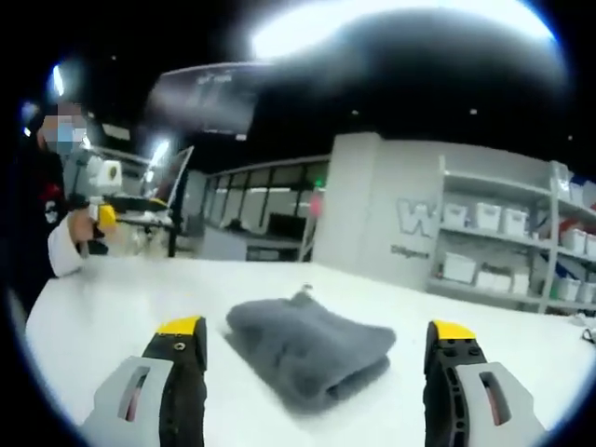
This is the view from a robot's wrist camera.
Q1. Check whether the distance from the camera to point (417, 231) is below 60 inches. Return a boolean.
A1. false

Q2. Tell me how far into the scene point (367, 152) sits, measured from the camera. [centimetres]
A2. It's roughly 269 centimetres from the lens.

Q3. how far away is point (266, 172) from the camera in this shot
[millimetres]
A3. Depth: 4690 millimetres.

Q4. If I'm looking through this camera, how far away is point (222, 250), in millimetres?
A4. Looks like 2307 millimetres.

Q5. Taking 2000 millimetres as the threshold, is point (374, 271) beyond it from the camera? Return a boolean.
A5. true

